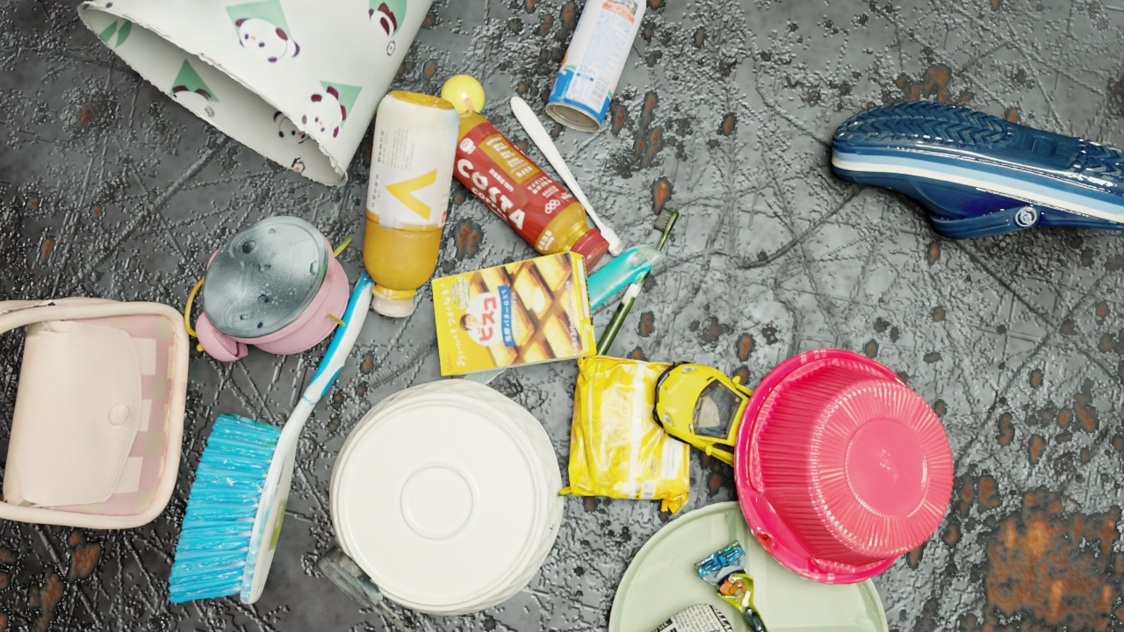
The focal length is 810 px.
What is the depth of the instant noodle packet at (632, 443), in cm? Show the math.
Opposite edges: (624, 358), (624, 498)
True span parallel to the image plane ≈ 12.0 cm
Apparent span = 498 − 358 = 140 px
Depth = focal length × true span / apparent span = 810 × 12.0 / 140 = 69.4 cm
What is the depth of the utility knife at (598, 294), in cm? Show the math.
Opposite edges: (465, 378), (660, 247)
True span parallel to the image plane ≈ 20.9 cm
Apparent span = √((660 − 465)² + (378 − 247)²) = 235 px
Depth = focal length × true span / apparent span = 810 × 20.9 / 235 = 72.0 cm
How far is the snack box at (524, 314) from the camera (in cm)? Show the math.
Opposite edges: (435, 325), (588, 303)
True span parallel to the image plane ≈ 13.3 cm
Apparent span = √((588 − 435)² + (325 − 303)²) = 155 px
Depth = focal length × true span / apparent span = 810 × 13.3 / 155 = 69.5 cm
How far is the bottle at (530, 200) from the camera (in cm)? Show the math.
Opposite edges: (458, 137), (599, 261)
True span parallel to the image plane ≈ 16.7 cm
Apparent span = √((599 − 458)² + (261 − 137)²) = 188 px
Depth = focal length × true span / apparent span = 810 × 16.7 / 188 = 72.0 cm
